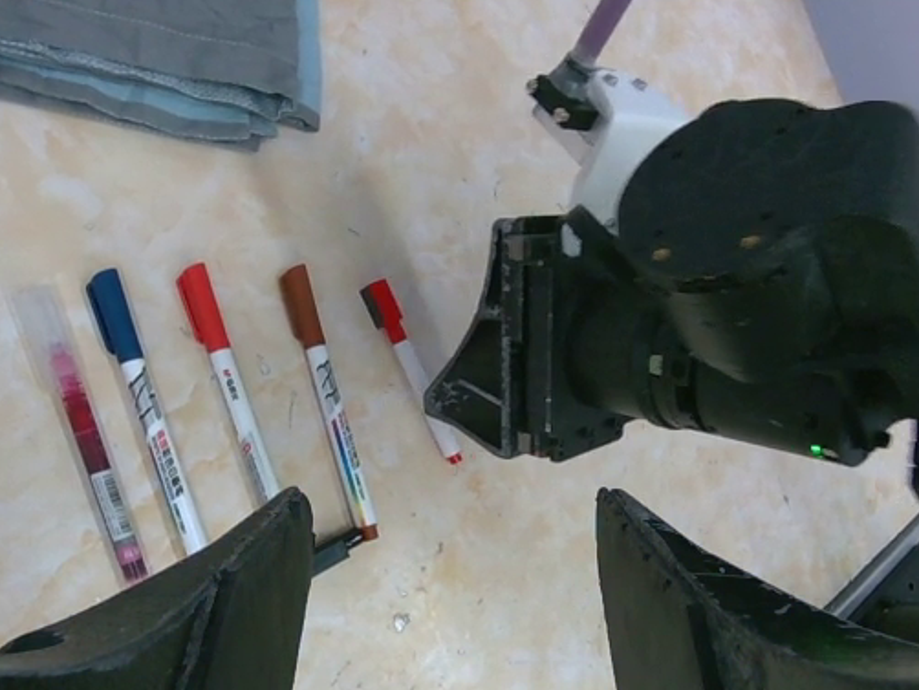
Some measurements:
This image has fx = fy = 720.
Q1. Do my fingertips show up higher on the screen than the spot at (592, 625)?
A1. Yes.

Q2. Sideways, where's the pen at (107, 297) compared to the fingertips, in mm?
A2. Left 153 mm.

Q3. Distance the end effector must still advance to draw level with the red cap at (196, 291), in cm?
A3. Approx. 17.3 cm.

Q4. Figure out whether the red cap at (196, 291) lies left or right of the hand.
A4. Left.

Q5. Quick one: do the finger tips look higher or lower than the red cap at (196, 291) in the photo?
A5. Lower.

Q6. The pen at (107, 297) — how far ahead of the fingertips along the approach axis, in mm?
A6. Approx. 156 mm.

